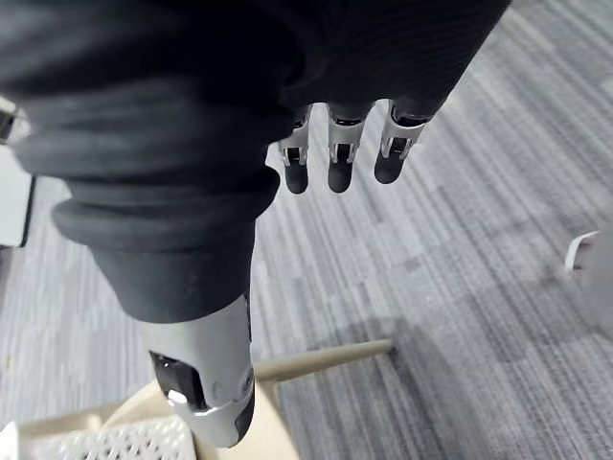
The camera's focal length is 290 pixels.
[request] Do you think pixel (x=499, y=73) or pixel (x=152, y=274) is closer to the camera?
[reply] pixel (x=152, y=274)
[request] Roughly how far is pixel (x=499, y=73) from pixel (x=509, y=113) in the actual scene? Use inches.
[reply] 4.0
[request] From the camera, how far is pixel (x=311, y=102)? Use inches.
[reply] 2.9
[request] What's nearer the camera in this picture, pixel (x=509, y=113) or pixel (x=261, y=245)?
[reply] pixel (x=509, y=113)
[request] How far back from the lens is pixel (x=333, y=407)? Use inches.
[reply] 24.8
